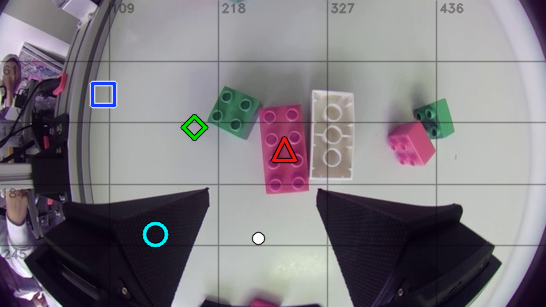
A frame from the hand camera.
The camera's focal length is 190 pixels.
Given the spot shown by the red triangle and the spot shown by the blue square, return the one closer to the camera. the spot shown by the red triangle
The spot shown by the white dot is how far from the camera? 15.5 centimetres
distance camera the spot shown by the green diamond 16.5 centimetres
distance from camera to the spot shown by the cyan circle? 5.5 centimetres
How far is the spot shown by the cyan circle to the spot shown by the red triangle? 10.0 centimetres
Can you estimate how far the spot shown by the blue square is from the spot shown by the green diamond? 15.9 centimetres
